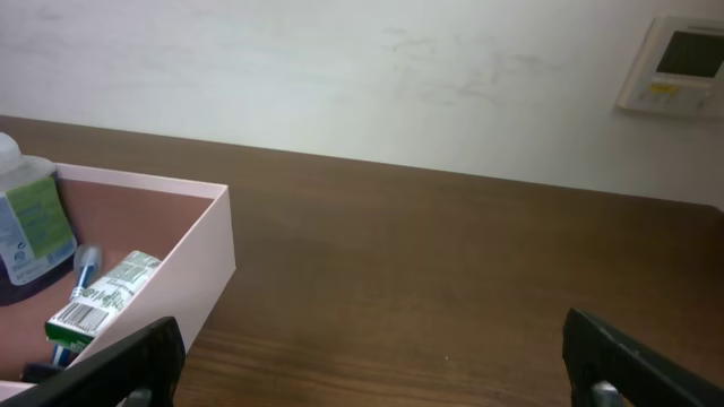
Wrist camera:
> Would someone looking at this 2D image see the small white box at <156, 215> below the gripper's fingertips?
Nope.
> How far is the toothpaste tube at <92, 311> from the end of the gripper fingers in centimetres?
I'd put it at 24.0 cm.
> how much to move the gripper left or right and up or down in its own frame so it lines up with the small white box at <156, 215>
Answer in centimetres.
In gripper coordinates, pointing the fingers straight at the small white box at <156, 215> calls for a shift of 18.6 cm to the left and 7.8 cm down.
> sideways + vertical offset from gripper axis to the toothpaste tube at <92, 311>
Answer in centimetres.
Shift 18.2 cm to the left and 9.9 cm down.
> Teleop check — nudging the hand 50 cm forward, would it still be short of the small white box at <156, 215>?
Nope.
